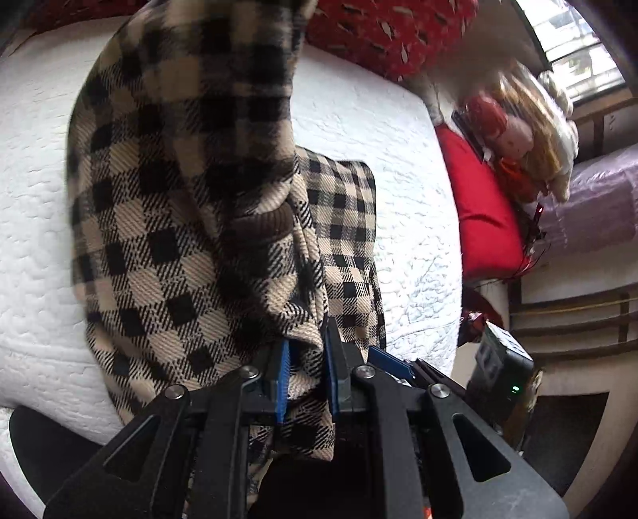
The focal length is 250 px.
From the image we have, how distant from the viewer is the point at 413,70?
39.3cm

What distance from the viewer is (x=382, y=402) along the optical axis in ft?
0.21

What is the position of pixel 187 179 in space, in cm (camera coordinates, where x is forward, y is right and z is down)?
(10.9, -6.2, -4.2)

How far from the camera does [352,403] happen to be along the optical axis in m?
0.07

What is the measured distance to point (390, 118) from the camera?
0.36m

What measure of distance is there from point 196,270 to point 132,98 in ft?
0.37

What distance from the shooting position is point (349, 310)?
0.603ft

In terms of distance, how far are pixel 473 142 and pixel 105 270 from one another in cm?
81.4

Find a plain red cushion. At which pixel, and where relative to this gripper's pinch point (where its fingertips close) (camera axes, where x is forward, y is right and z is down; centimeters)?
(483, 208), offset (35.8, 43.1, -17.0)

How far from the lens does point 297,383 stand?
0.339ft

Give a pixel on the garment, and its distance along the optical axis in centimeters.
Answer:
[191,208], 11.7 centimeters

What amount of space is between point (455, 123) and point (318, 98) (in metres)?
0.50

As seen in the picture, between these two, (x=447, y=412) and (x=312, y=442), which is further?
(x=312, y=442)

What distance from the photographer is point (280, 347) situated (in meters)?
0.10

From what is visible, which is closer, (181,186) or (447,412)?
(447,412)

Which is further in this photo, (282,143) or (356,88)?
(356,88)

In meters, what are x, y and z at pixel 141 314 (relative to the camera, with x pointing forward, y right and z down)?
(0.114, -0.095, 0.029)

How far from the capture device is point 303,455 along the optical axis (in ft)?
0.33

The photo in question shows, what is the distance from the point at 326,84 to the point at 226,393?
39.6cm

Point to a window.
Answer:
(578, 44)
